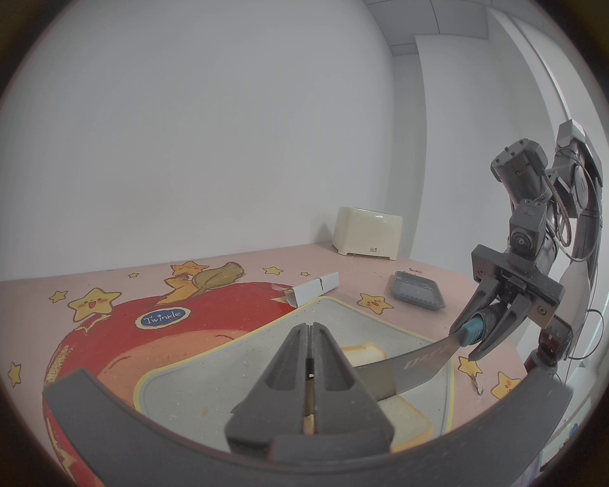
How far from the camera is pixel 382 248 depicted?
54.7cm

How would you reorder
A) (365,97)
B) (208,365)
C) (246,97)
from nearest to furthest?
(208,365), (246,97), (365,97)

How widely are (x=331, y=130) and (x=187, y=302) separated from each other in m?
0.702

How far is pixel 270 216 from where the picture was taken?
1.518 ft

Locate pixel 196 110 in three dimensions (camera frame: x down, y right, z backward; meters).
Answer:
(-0.270, -0.221, -0.239)

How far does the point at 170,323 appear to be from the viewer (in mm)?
138

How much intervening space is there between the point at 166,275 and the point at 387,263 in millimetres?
586

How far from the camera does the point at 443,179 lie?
0.844m

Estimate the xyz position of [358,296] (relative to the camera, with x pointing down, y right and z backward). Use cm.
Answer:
(9.5, 9.3, -27.2)

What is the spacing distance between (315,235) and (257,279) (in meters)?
0.401

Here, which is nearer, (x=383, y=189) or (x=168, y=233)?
(x=168, y=233)

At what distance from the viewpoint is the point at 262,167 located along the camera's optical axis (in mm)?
404

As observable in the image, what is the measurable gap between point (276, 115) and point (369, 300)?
0.509 metres

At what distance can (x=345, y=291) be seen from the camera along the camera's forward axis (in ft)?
0.942

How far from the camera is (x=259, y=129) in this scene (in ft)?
1.197

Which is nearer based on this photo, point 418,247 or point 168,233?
point 168,233

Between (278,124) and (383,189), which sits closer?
(278,124)

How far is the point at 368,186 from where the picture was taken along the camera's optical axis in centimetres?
89.2

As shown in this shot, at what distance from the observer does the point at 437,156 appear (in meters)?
0.823

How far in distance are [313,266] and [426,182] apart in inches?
42.18

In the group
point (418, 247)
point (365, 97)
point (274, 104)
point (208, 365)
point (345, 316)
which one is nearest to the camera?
point (208, 365)

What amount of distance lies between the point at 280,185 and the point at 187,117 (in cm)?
29.4

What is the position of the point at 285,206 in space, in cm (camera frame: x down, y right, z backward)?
(-11.1, -6.0, -49.8)
